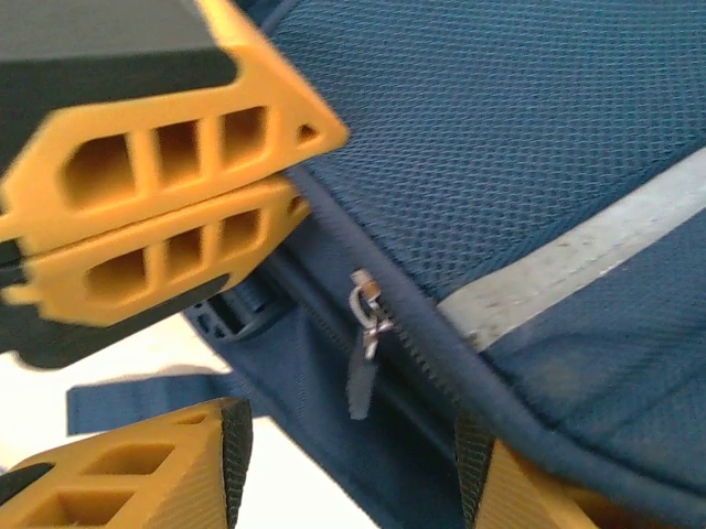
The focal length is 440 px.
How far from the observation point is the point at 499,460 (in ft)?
0.230

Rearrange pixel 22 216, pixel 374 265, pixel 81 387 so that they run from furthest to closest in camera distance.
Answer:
pixel 81 387
pixel 374 265
pixel 22 216

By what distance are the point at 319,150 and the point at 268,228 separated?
20 mm

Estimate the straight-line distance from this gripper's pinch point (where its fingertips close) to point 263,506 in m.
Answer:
0.134

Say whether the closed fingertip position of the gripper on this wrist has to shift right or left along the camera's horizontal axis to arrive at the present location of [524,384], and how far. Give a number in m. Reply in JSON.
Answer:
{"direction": "right", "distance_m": 0.026}

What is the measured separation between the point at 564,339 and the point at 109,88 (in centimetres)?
7.3

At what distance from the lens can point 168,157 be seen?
0.235ft

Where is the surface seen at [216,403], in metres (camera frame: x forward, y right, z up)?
(0.087, -0.027, -0.028)

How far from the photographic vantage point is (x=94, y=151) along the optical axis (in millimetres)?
67

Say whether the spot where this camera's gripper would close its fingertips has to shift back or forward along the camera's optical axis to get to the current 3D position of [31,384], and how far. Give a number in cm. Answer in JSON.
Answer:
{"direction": "forward", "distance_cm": 14.7}

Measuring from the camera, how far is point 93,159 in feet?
0.217

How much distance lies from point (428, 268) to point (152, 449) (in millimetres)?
56

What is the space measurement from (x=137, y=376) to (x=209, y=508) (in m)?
0.178

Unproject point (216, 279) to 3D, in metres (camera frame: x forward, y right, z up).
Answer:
(0.091, -0.028, -0.004)

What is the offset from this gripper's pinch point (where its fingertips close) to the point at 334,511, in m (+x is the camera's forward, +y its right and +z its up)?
(0.093, -0.007, -0.075)

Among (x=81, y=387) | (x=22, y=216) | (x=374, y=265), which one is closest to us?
(x=22, y=216)

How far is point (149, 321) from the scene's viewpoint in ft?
0.276

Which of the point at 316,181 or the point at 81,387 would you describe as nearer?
the point at 316,181

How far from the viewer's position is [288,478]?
19.5cm

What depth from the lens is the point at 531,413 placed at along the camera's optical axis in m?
0.064

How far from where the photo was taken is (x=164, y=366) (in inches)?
8.79

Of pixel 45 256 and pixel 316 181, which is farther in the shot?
pixel 316 181

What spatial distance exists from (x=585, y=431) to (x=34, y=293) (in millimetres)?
82

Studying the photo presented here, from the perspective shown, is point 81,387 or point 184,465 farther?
point 81,387

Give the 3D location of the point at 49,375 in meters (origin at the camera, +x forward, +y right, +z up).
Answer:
(0.241, -0.169, -0.064)

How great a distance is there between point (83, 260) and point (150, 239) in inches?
0.41

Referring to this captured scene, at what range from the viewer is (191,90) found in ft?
0.199
